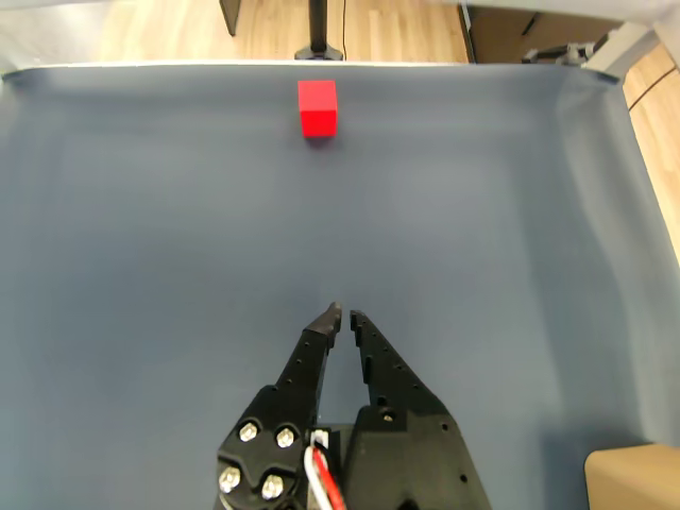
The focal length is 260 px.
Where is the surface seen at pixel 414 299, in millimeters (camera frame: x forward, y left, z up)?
(212, -67, -36)

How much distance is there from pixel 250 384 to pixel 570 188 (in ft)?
1.059

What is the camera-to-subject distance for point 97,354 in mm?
194

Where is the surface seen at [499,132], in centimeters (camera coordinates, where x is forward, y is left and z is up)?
(24.8, -15.9, 11.6)

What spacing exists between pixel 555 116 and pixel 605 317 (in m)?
0.191

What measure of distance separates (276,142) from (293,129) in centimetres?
2.1

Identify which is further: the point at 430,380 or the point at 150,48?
the point at 150,48

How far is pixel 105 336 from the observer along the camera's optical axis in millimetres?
198

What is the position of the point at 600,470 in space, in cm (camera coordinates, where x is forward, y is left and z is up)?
(17.2, -18.3, -14.7)

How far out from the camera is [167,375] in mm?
191

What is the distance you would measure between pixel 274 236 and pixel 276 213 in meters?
0.021

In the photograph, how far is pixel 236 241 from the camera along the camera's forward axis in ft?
0.722

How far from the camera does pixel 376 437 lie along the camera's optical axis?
0.077 metres

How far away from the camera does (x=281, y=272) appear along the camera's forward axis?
8.45 inches

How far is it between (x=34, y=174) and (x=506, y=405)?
437mm

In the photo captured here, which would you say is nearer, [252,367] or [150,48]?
[252,367]

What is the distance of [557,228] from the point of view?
0.230 m

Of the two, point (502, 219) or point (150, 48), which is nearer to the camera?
point (502, 219)

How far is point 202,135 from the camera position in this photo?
24.1cm

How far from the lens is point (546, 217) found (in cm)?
23.2

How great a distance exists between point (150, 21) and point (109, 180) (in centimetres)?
160.5
